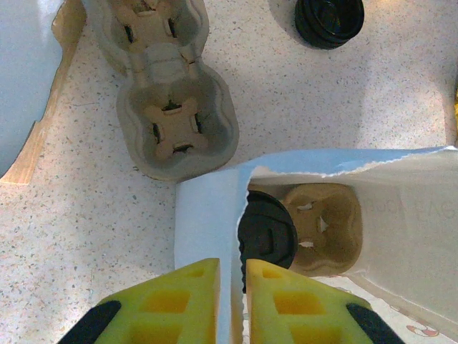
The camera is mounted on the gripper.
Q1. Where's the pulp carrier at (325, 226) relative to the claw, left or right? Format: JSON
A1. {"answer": "right"}

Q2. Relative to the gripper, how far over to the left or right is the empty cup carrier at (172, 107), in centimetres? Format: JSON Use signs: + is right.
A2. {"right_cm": -7}

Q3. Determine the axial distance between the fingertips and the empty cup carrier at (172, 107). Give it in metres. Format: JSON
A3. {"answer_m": 0.22}

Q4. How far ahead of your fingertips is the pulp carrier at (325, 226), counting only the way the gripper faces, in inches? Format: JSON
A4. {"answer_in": 7}

